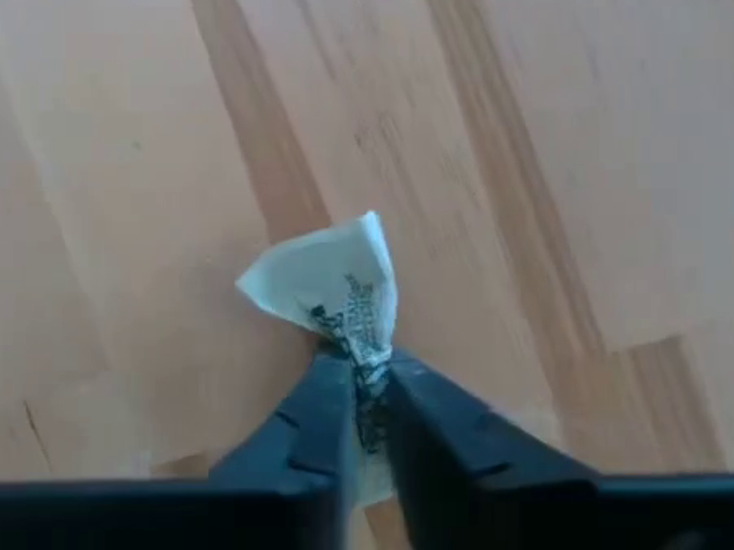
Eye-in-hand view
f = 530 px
| pixel (472, 114) depth | 0.10 m |
| depth to pixel (396, 253) | 0.10 m |
| pixel (313, 423) camera depth | 0.07 m |
| distance between pixel (637, 5) and pixel (313, 423) | 0.09 m |
